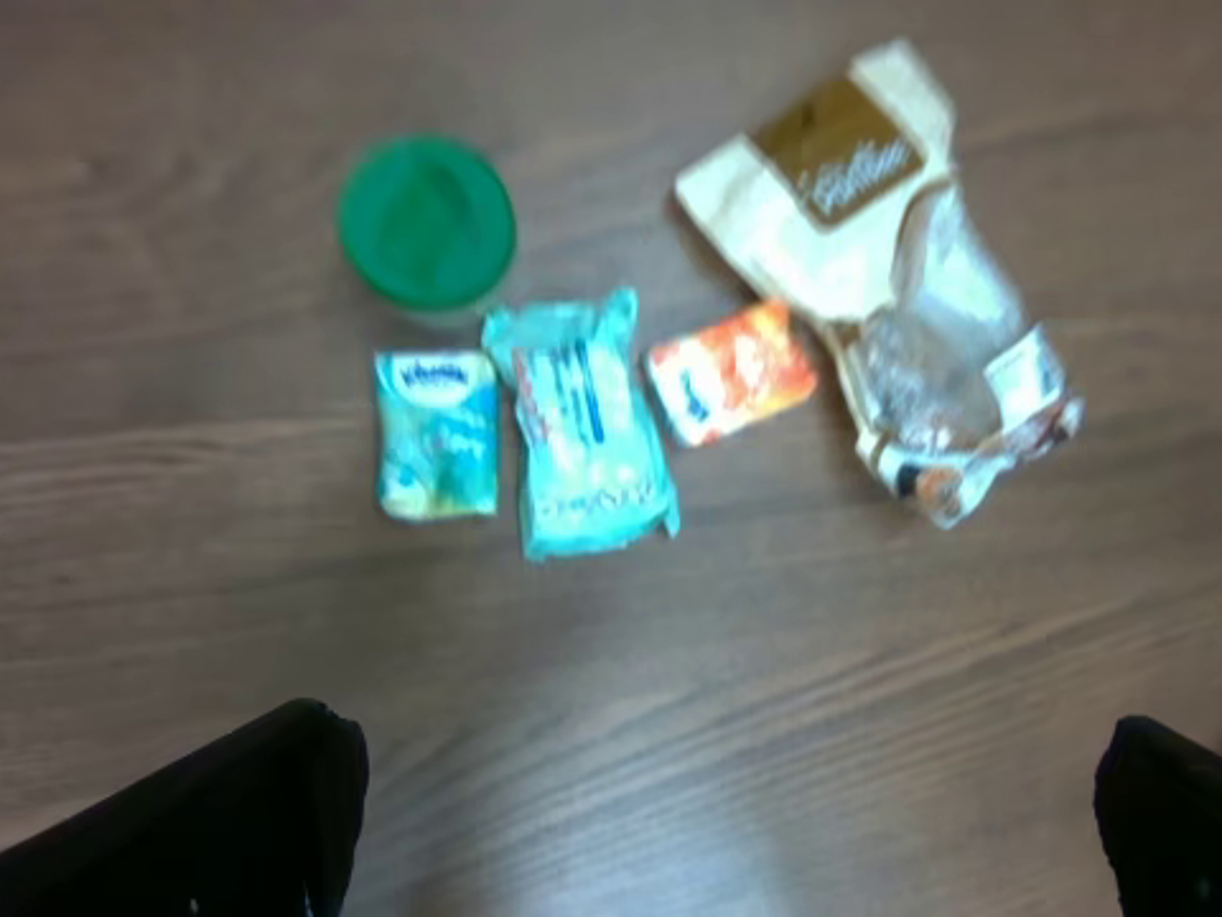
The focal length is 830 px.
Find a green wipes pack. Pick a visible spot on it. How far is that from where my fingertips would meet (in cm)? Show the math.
Where the fingertips would meet: at (715, 753), depth ≈ 9.5 cm
Green wipes pack: at (434, 383), depth ≈ 36.8 cm
Forward = object depth − fingertip depth = 36.8 − 9.5 = 27.3 cm
Right of the fingertips ≈ -12.8 cm
Down from the fingertips ≈ -6.8 cm
Total distance = √(forward² + right² + down²) = √(27.3² + (-12.8)² + (-6.8)²) = 30.9 cm
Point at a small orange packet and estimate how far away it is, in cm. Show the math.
Pixel: (729, 373)
Edge pixels: (663, 403), (797, 346)
Apparent size = √((797 − 663)² + (403 − 346)²) = 146 px
Physical size ≈ 7.1 cm
Depth = focal length × physical size ÷ apparent size = 830 × 7.1 ÷ 146 = 40.4 cm
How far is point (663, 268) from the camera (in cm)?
41.9
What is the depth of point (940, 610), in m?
0.457
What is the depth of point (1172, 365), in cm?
48.4
